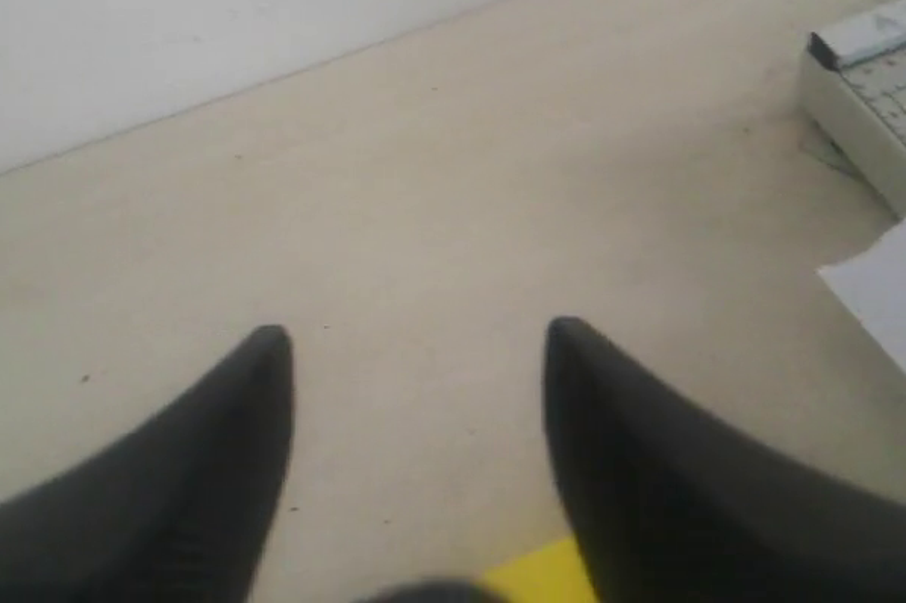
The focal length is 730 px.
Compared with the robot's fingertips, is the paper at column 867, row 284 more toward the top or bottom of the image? top
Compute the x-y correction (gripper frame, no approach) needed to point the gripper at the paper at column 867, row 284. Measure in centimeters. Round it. right 17 cm and down 5 cm
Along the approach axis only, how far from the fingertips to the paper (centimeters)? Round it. approximately 14 cm
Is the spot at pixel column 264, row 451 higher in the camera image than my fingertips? no
